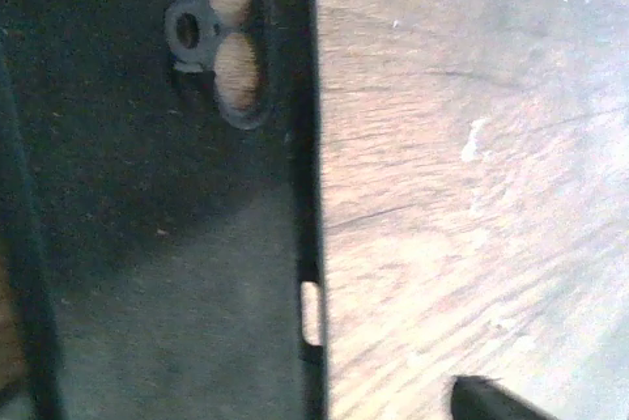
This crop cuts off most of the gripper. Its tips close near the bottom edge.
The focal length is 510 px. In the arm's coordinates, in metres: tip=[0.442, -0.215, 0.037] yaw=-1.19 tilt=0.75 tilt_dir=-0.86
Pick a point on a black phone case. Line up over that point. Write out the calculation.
Black phone case: at (156, 211)
Spot straight below the gripper: (171, 360)
Error right in the picture ≈ -0.002 m
Error up in the picture ≈ 0.034 m
Picture right, in the arm's axes = (cos(yaw), sin(yaw)) = (cos(-1.19), sin(-1.19)) = (0.372, -0.928)
Picture up, in the arm's axes = (-sin(yaw), cos(yaw)) = (0.928, 0.372)
Move = error right · picture right + error up · picture up = -0.002 · (0.372, -0.928) + 0.034 · (0.928, 0.372) = (0.031, 0.015) m
Goal = tip + move = (0.442, -0.215) + (0.031, 0.015) = (0.473, -0.200) m
Distance to move = √(0.031² + 0.015²) = 0.034 m
Already lined up (within 0.02 m)? 0.034 ≥ 0.02, so no
